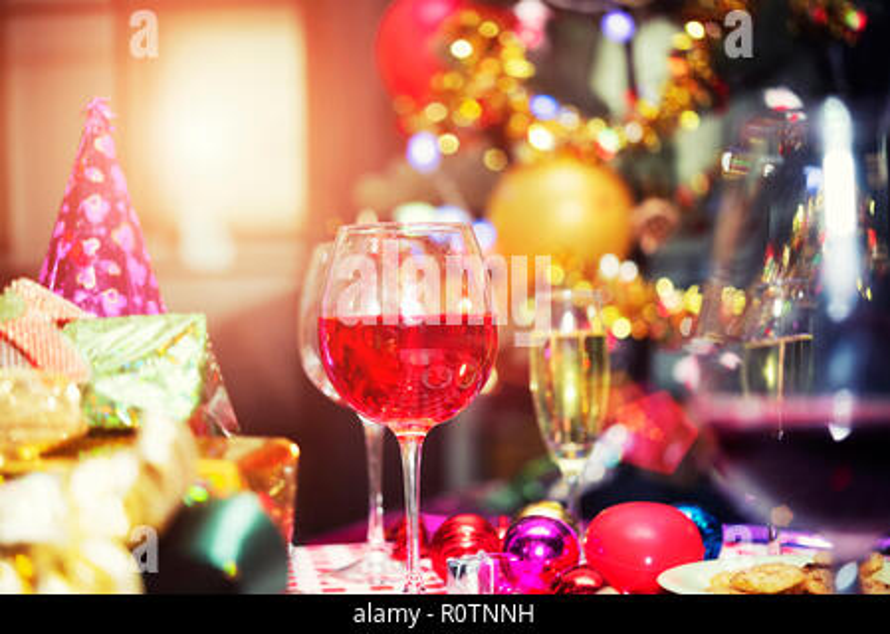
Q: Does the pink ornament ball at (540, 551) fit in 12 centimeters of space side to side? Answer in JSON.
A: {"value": true}
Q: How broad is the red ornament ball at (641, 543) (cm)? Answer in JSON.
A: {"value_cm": 8.0}
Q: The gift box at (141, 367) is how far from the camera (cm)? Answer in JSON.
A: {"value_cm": 97.2}
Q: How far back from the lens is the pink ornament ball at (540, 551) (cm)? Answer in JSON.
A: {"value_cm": 110.5}
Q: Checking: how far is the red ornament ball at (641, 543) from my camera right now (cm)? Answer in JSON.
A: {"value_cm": 111.8}
